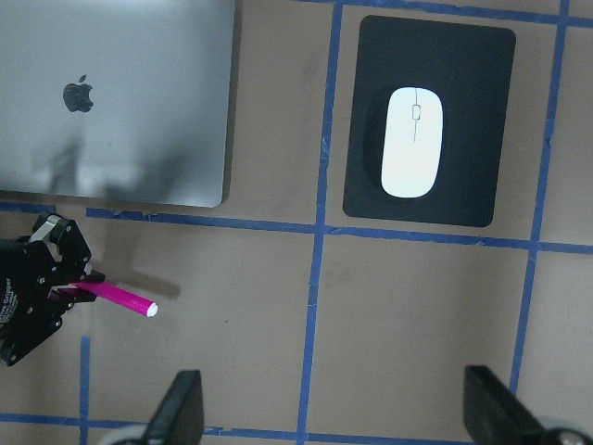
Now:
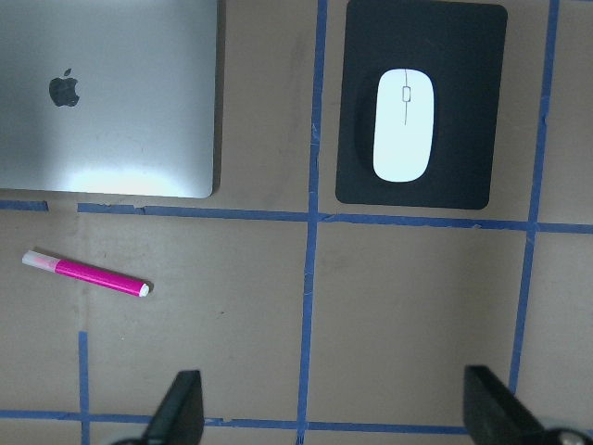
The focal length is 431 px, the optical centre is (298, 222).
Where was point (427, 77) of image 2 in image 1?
[437, 96]
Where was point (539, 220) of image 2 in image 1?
[541, 239]
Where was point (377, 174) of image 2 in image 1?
[385, 189]
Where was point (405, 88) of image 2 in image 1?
[415, 106]
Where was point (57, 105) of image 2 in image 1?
[71, 110]
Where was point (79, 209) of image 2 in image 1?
[87, 214]
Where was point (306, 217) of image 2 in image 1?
[313, 229]
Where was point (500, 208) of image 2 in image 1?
[503, 226]
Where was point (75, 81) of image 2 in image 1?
[89, 87]
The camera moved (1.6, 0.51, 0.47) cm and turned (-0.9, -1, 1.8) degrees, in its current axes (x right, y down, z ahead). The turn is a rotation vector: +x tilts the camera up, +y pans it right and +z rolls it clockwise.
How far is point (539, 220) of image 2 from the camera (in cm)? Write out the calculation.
Match in image 1: (541, 239)
Lens distortion: small
With the camera's turn undone = (541, 239) rotated by (0.9, 1, -1.8) degrees = (551, 225)
Parallax in x = 551 − 539 = 12 px
Pixels from centre = 551 − 298 = 253 px
Depth = (focal length × move right − pixels from centre × move ahead) ÷ parallax = (431 × 1.6 − 253 × 0.47) ÷ 12 = (689.6 − 118.91) ÷ 12 = 570.69 ÷ 12 = 47.6 cm
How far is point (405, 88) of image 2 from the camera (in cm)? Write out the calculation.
Match in image 1: (415, 106)
Lens distortion: small
With the camera's turn undone = (415, 106) rotated by (0.9, 1, -1.8) degrees = (420, 94)
Parallax in x = 420 − 405 = 15 px
Pixels from centre = 420 − 298 = 122 px
Depth = (focal length × move right − pixels from centre × move ahead) ÷ parallax = (431 × 1.6 − 122 × 0.47) ÷ 15 = (689.6 − 57.34) ÷ 15 = 632.26 ÷ 15 = 42.2 cm
